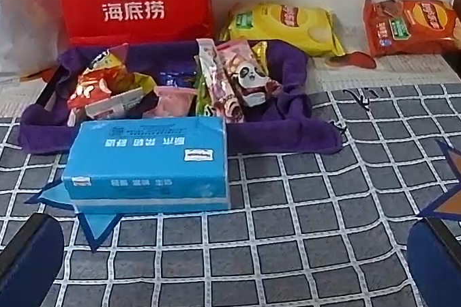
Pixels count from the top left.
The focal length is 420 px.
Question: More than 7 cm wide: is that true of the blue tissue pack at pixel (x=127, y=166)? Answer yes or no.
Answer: yes

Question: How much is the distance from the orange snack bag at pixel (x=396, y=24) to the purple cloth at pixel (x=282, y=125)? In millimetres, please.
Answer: about 332 mm

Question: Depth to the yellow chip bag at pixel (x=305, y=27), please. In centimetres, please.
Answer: about 64.8 cm

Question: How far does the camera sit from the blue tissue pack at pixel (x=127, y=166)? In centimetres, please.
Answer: about 37.4 cm

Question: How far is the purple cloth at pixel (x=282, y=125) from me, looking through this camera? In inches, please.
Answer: about 17.7 in

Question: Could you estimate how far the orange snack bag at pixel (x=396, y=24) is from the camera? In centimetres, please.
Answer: about 65.2 cm

